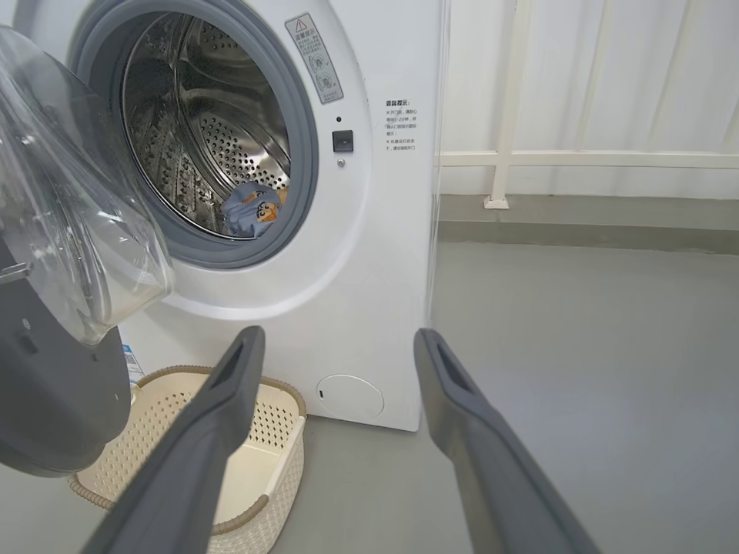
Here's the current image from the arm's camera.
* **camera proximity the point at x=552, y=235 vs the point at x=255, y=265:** point at x=255, y=265
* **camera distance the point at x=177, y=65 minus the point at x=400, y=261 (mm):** 187
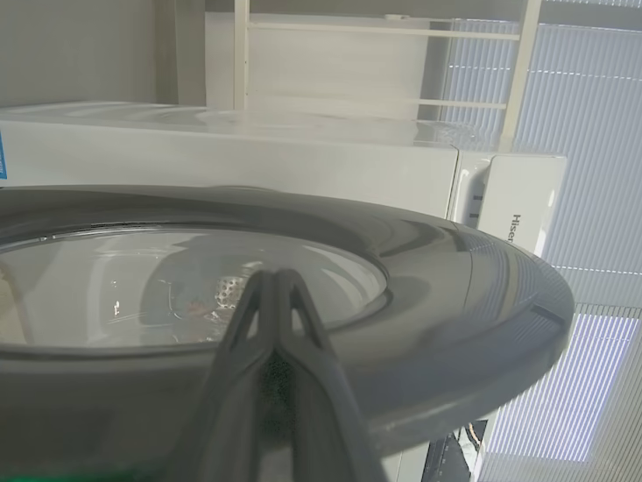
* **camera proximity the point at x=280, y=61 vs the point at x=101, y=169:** point at x=101, y=169
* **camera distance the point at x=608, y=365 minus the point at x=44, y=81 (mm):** 809
